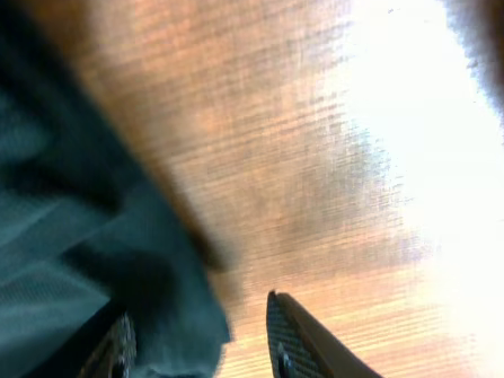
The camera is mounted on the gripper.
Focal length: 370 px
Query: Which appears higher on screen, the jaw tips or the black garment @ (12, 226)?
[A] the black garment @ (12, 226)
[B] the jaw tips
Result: [A]
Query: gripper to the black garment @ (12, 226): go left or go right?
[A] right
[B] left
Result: [B]
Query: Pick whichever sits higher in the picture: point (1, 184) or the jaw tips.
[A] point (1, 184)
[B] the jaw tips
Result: [A]
